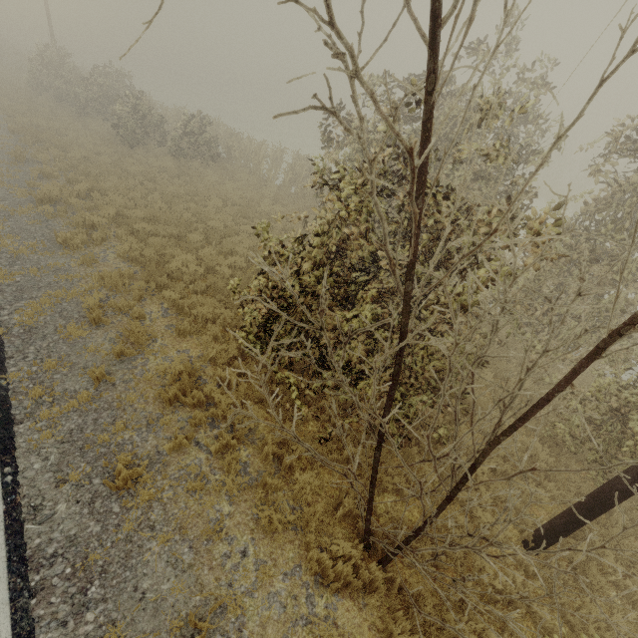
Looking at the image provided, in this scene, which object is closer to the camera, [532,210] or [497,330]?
[497,330]

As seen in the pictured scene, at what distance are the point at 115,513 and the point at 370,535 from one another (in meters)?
3.87

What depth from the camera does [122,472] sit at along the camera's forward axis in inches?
197

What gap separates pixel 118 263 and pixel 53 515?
23.9ft

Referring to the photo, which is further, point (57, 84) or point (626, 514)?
point (57, 84)

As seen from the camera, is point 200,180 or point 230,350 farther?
point 200,180

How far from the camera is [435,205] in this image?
471 centimetres

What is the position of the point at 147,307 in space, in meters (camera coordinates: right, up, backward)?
(-4.57, 0.30, -8.48)

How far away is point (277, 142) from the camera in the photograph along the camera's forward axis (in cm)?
3228

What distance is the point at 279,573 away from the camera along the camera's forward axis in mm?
4598

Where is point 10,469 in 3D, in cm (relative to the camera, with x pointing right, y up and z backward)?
(-471, -229, -487)

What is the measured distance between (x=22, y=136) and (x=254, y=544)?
23.5 metres

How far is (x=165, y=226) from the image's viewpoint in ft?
39.1

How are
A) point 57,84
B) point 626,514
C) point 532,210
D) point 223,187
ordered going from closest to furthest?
point 532,210
point 626,514
point 223,187
point 57,84

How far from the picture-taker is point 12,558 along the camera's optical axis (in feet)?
13.4

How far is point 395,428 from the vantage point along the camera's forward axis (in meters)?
5.95

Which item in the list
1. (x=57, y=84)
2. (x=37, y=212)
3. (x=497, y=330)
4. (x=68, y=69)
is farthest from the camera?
(x=68, y=69)

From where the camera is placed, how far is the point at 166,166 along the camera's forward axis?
17.1 meters

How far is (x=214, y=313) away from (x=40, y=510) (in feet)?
16.7

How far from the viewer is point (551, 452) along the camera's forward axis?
7074 millimetres
